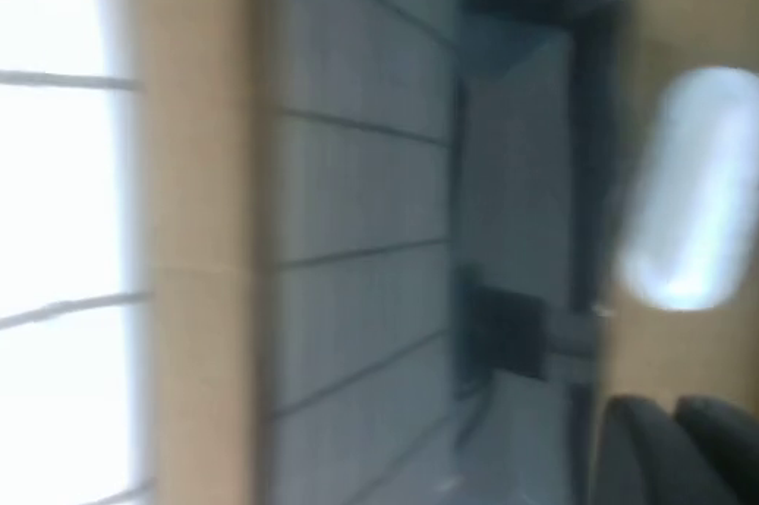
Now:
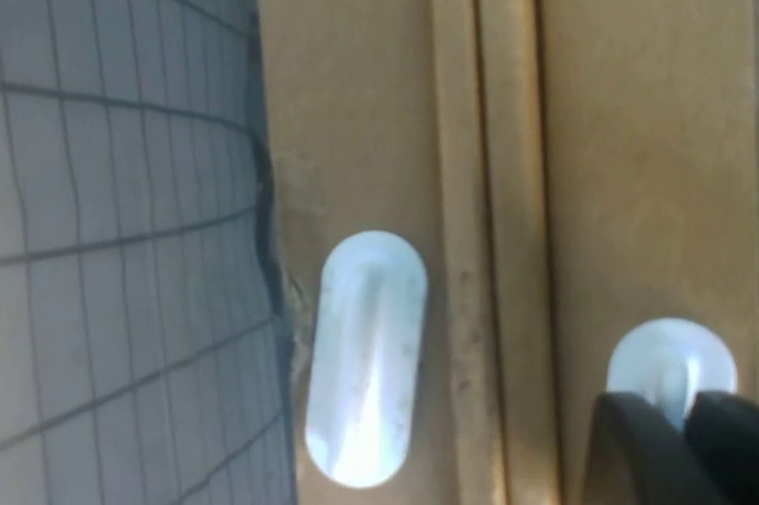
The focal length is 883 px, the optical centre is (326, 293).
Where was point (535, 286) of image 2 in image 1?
out of view
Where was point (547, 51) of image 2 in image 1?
out of view
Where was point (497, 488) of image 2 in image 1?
out of view
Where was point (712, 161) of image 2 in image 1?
out of view
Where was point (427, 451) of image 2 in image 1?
[756, 284]
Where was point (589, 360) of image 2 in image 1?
out of view
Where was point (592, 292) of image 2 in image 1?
out of view
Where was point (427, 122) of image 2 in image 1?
out of view
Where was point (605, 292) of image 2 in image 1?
out of view
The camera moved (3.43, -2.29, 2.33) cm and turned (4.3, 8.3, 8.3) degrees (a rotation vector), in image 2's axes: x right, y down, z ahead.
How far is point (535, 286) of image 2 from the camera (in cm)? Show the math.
Match in image 1: out of view, so can't triangulate
Depth by eye ~ 12.8 cm
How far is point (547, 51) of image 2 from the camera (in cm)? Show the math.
Match in image 1: out of view, so can't triangulate
Depth by eye ~ 12.6 cm
